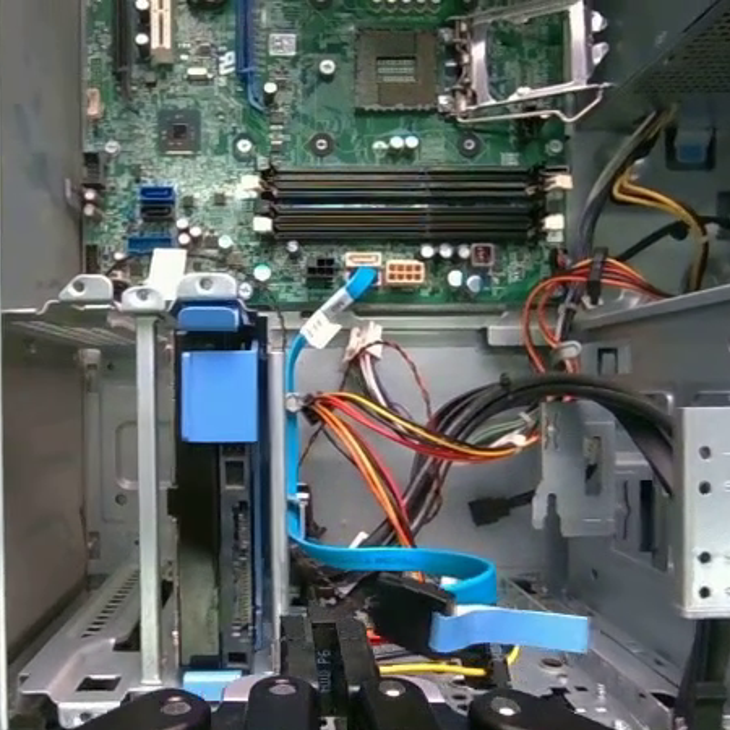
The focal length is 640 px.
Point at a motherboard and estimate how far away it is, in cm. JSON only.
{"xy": [276, 138], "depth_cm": 32.3}
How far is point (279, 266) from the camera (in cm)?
32.3
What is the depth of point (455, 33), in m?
0.32
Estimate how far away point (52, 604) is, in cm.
26.2
